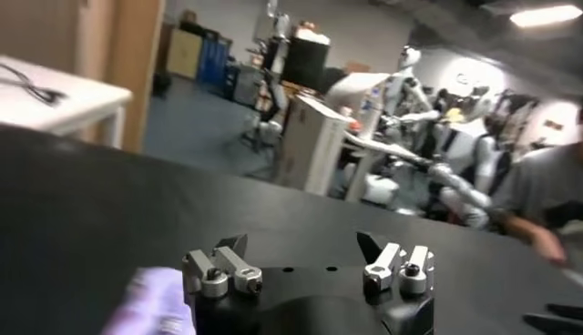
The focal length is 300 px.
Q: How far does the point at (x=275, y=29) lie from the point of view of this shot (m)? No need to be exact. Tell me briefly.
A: Relative to the camera, the point at (x=275, y=29) sits at a depth of 3.6m.
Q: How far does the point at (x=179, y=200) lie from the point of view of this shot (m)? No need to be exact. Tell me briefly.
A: Relative to the camera, the point at (x=179, y=200) sits at a depth of 0.5m.
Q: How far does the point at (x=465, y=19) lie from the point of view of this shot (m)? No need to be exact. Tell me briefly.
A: Relative to the camera, the point at (x=465, y=19) sits at a depth of 5.8m.
